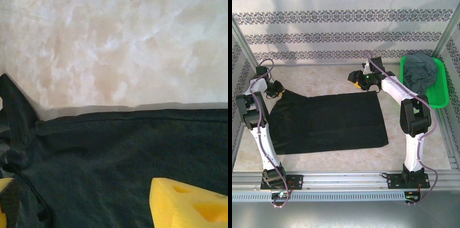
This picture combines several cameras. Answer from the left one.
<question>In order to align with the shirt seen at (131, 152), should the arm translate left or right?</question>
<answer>right</answer>
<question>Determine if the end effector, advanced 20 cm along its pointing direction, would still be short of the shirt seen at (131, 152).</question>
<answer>no</answer>
